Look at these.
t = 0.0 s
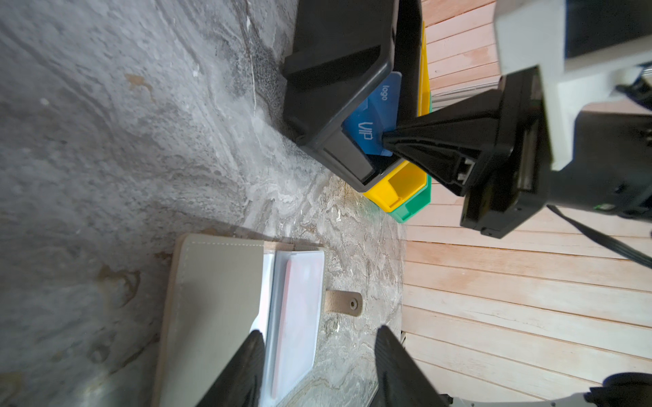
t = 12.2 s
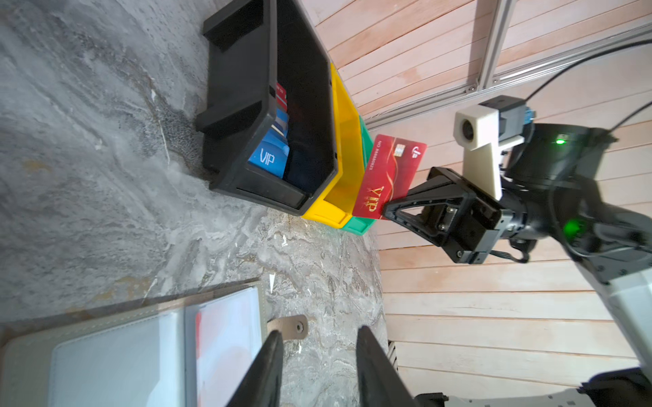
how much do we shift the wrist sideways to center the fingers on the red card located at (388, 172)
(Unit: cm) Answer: Right by 7.4 cm
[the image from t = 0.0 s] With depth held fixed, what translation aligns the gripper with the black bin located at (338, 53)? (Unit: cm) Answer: Right by 1.4 cm, up by 10.5 cm
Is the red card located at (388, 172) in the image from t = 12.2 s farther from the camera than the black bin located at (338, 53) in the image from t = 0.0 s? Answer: Yes
